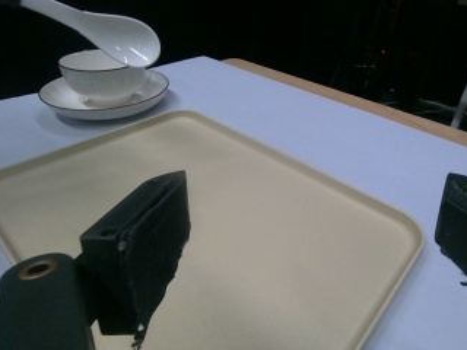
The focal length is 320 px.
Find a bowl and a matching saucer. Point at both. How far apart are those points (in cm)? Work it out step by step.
Bowl: pixel (107, 82), depth ≈ 43.6 cm
Matching saucer: pixel (67, 104), depth ≈ 45.9 cm
Gap across the image ≈ 7.5 cm
Depth gap = 45.9 - 43.6 = 2.3 cm
Distance = √(gap across the image² + depth gap²) = √(7.5² + 2.3²) = 7.8 cm
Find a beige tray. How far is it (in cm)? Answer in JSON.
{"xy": [301, 250], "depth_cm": 27.9}
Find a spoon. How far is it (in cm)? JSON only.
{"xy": [118, 34], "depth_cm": 29.2}
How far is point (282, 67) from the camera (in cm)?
177.9
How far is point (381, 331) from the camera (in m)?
0.22
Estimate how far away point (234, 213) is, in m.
0.31
